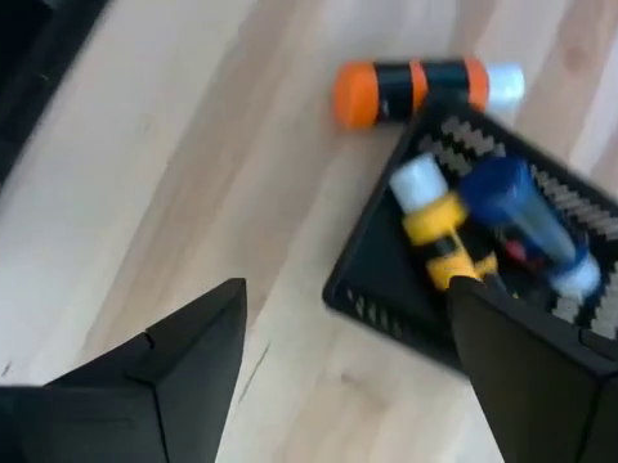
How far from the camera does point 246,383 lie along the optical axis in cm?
22.2

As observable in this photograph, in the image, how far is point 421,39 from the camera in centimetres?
24.4

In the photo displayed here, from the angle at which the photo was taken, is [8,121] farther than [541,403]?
Yes

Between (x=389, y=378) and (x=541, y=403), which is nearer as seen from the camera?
(x=541, y=403)

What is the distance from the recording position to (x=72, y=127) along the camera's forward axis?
21.1 centimetres

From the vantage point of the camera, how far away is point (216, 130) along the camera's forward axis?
0.223m

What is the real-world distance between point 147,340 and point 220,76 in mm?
184

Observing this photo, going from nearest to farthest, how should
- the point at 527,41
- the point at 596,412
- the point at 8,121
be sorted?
1. the point at 596,412
2. the point at 8,121
3. the point at 527,41

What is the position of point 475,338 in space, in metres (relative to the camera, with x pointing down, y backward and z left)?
(0.026, -0.100, -0.040)

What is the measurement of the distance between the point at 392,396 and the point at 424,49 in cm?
20.2

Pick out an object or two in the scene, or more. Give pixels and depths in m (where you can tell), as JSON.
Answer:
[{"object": "yellow tube", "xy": [442, 234], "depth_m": 0.207}, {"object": "blue tube", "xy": [528, 221], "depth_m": 0.202}, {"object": "basket", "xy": [403, 319]}]

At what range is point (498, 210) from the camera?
19.8 cm

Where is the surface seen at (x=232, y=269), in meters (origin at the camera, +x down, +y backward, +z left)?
(0.020, -0.223, 0.040)

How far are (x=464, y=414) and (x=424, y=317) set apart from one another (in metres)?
0.064

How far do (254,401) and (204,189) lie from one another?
0.379 feet

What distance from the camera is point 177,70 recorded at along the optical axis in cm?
22.1

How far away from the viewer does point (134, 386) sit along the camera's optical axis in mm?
57

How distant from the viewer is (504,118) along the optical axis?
0.825 ft
